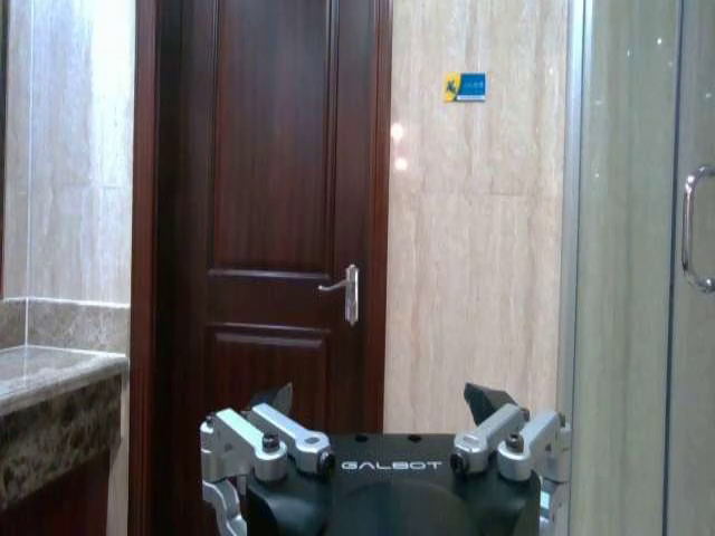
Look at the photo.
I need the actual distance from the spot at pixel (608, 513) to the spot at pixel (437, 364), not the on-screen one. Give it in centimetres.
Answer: 46.4
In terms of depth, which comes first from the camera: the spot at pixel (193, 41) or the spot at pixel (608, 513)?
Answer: spot at pixel (608, 513)
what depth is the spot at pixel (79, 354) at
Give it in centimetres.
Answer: 111.6
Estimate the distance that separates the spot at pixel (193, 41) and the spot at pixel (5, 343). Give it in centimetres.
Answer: 93.8
